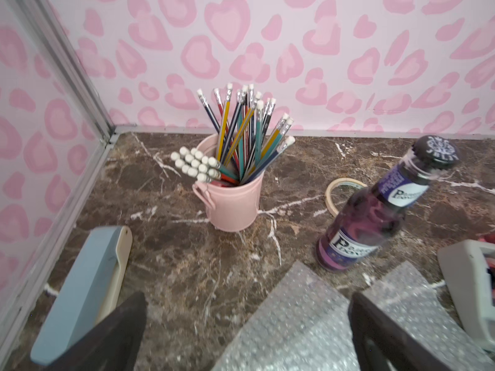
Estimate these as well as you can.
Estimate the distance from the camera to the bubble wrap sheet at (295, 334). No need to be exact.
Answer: 258 mm
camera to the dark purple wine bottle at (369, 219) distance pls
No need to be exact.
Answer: 194 mm
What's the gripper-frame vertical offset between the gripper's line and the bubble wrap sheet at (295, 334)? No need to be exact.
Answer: 184 mm down
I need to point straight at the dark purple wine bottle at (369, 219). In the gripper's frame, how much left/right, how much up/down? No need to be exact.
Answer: 115 mm right / 27 mm down
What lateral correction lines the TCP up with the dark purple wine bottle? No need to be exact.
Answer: 115 mm right
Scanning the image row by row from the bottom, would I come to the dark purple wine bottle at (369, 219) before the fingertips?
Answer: No
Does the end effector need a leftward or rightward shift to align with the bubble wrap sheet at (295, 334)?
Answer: Right
